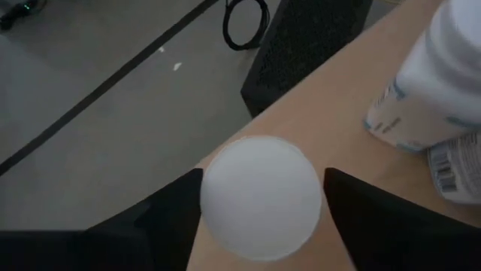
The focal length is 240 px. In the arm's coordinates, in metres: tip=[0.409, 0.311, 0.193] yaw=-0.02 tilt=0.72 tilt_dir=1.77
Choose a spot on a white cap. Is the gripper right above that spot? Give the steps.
White cap: pixel (261, 194)
Going straight down, the gripper lands at: (265, 180)
Offset right in the picture: about 0.001 m
Offset up in the picture: about -0.009 m
Picture right, in the arm's axes = (cos(yaw), sin(yaw)) = (cos(-0.02), sin(-0.02)) = (1.000, -0.020)
Picture up, in the arm's axes = (-sin(yaw), cos(yaw)) = (0.020, 1.000)
Move = offset right * picture right + offset up * picture up = 0.001 * (1.000, -0.020) + (-0.009) * (0.020, 1.000) = (0.001, -0.009) m
Goal = tip + move = (0.409, 0.311) + (0.001, -0.009) = (0.410, 0.302) m
Length of the move = sqrt(0.001^2 + (-0.009)^2) = 0.009 m
Lined up (within 0.02 m)? 0.009 < 0.02, so yes
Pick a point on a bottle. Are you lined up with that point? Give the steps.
Bottle: pixel (425, 112)
Going straight down, the gripper lands at: (265, 180)
Offset right in the picture: about 0.068 m
Offset up in the picture: about 0.023 m
Picture right, in the arm's axes = (cos(yaw), sin(yaw)) = (cos(-0.02), sin(-0.02)) = (1.000, -0.020)
Picture up, in the arm's axes = (-sin(yaw), cos(yaw)) = (0.020, 1.000)
Move = offset right * picture right + offset up * picture up = 0.068 * (1.000, -0.020) + 0.023 * (0.020, 1.000) = (0.068, 0.022) m
Goal = tip + move = (0.409, 0.311) + (0.068, 0.022) = (0.477, 0.333) m
Length of the move = sqrt(0.068^2 + 0.022^2) = 0.071 m
Lined up (within 0.02 m)? 0.071 >= 0.02, so no
